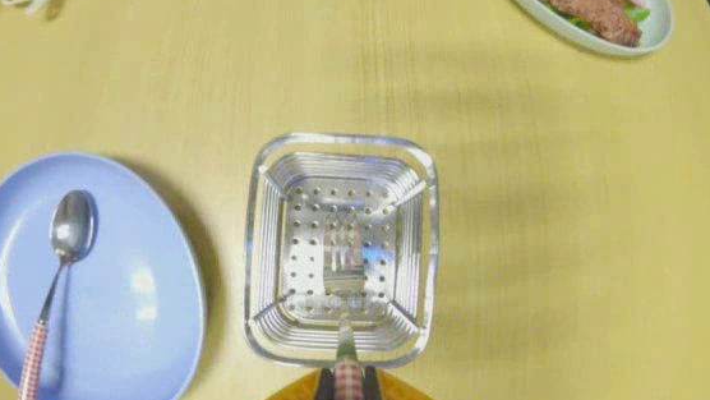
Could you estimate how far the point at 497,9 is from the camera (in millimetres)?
298

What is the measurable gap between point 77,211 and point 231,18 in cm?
19.8

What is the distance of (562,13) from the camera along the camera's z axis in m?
0.270

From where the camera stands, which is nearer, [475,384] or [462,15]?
[475,384]

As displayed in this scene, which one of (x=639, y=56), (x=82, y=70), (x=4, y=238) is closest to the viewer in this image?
(x=4, y=238)

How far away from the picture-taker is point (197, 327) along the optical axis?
23.0cm

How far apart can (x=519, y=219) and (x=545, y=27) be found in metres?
0.190

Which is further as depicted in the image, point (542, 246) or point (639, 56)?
point (639, 56)

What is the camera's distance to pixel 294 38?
283mm

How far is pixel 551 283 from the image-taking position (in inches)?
10.34

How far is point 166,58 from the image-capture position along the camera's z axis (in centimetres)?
27.6

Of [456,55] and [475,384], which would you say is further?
[456,55]

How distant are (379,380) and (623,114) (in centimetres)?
30.9

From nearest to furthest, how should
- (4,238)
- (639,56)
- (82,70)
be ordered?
(4,238) < (82,70) < (639,56)

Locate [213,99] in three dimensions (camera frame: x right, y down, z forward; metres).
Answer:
(-0.098, -0.081, 0.272)

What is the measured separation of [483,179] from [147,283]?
0.236 metres

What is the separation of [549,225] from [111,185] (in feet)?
0.982

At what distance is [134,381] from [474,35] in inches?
14.99

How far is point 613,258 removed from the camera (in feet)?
0.881

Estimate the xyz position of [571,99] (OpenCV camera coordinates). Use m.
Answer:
(0.169, -0.092, 0.288)

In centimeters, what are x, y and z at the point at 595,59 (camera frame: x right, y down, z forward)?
(20.4, -13.8, 29.5)

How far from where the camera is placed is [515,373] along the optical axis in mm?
249

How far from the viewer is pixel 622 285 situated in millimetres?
265
